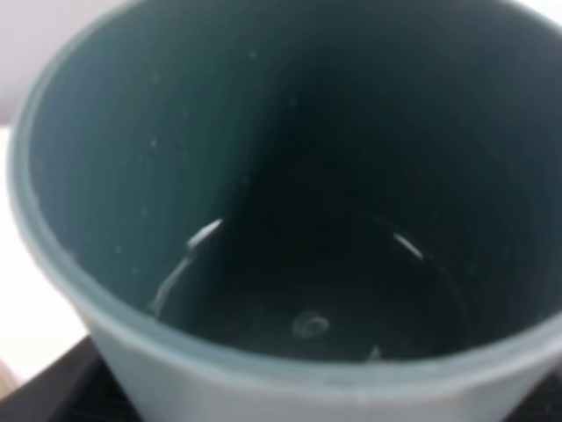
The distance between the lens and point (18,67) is 447 millimetres.
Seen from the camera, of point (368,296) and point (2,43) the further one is point (2,43).
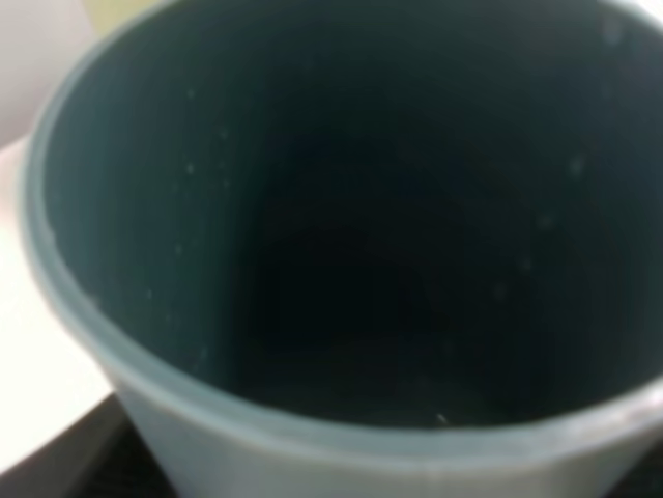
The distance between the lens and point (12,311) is 262 millimetres.
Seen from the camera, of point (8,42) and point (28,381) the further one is point (8,42).
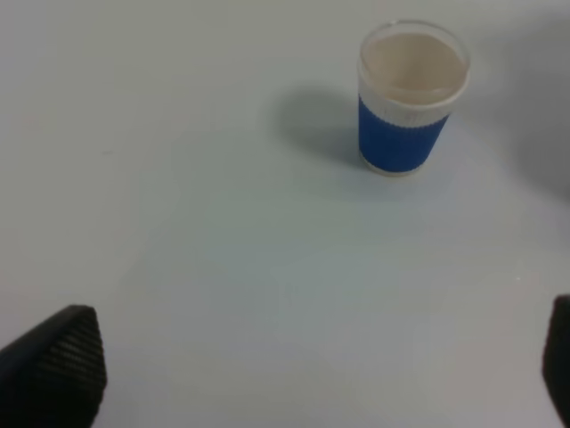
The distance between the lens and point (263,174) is 415 millimetres.
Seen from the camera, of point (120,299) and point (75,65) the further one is point (75,65).
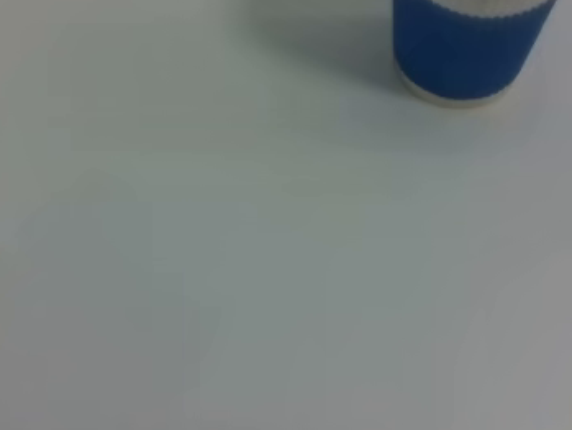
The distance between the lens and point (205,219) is 386 millimetres.
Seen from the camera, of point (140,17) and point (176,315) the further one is point (140,17).
